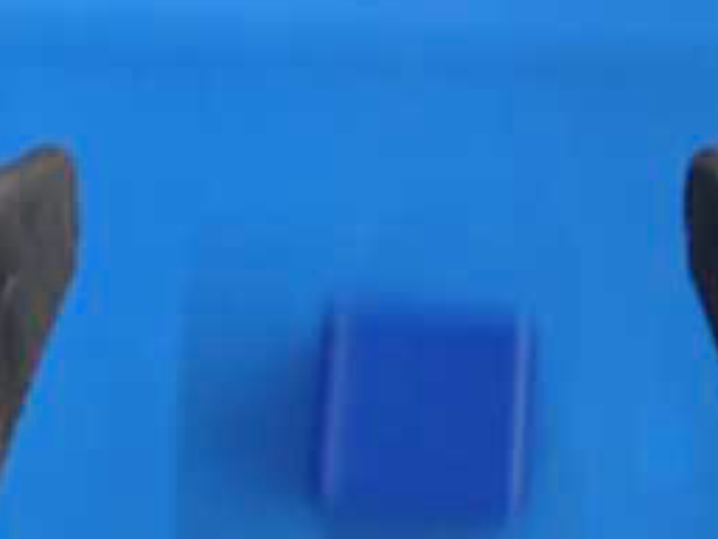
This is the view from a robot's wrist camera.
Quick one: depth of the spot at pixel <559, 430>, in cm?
36.4
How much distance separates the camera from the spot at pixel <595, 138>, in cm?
37.6
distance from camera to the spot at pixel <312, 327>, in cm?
36.7
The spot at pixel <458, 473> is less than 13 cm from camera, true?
no
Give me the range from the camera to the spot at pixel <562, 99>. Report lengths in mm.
377
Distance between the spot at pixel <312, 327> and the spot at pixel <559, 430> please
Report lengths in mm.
54
